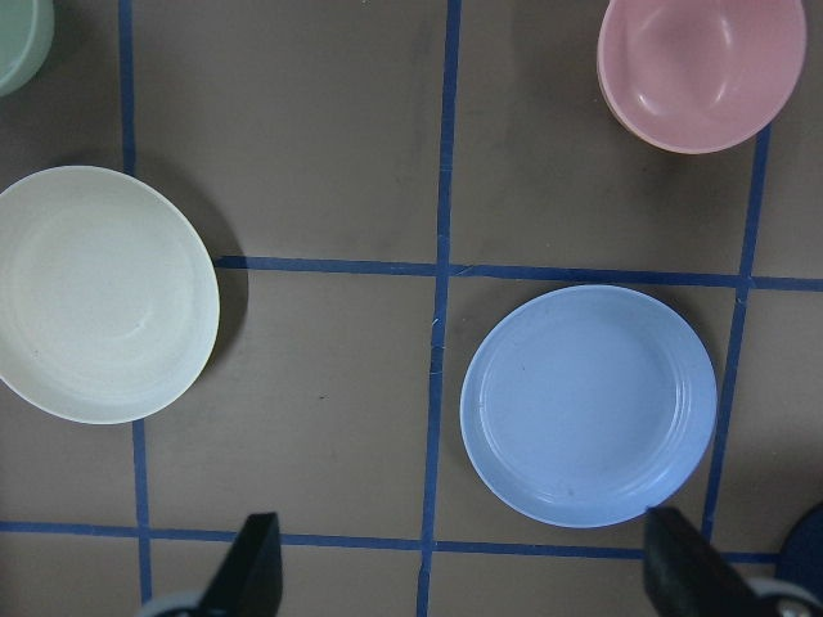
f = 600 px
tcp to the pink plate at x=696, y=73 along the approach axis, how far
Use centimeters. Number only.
29.6
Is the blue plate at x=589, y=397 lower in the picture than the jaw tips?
No
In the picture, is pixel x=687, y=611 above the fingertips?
No
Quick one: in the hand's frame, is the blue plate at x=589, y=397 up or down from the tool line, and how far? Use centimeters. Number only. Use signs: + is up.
-4.7
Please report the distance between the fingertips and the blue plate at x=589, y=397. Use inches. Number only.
13.8
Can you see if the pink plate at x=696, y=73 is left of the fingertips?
No
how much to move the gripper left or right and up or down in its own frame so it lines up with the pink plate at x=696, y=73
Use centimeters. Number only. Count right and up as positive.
19.0, 20.0
